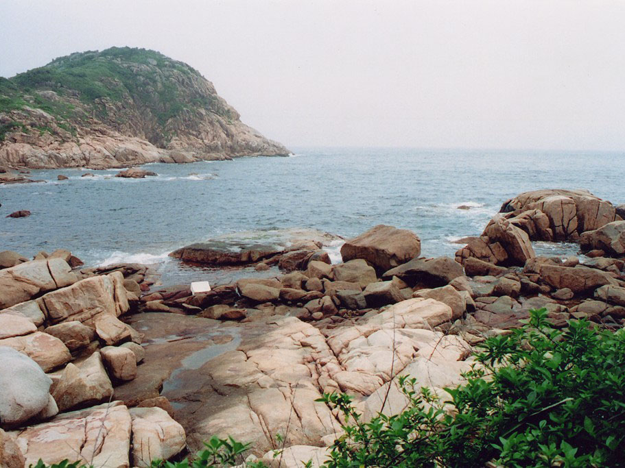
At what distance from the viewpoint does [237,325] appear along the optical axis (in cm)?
1204

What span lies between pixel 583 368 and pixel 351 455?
1.86 metres

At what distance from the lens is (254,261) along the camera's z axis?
1903cm

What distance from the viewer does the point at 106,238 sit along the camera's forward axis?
2378 centimetres

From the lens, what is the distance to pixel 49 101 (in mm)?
79208

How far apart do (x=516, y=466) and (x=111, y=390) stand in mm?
7424

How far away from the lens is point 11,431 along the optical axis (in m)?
5.98

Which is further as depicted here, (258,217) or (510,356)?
(258,217)

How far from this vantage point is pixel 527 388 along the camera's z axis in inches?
112

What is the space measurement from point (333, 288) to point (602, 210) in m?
17.6

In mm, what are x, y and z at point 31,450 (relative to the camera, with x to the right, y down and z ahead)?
(-3912, 3027, 5587)

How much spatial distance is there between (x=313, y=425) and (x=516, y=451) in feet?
15.3

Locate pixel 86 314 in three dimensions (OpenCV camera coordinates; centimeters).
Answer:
(-593, 211, 1045)

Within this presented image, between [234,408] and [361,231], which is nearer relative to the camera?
[234,408]

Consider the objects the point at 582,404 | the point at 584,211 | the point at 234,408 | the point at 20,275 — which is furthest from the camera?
the point at 584,211

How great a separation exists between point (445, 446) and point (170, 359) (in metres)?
8.32

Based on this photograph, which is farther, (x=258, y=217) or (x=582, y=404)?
(x=258, y=217)

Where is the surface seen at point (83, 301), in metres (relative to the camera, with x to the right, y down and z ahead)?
(-6.17, 1.83, 10.75)

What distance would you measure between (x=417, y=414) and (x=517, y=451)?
2.44ft

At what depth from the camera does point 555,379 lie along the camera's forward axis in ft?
9.10

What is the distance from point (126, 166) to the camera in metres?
68.5

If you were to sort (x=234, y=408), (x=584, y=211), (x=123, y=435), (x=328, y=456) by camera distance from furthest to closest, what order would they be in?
(x=584, y=211) > (x=234, y=408) > (x=123, y=435) > (x=328, y=456)

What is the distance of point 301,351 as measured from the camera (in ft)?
30.7
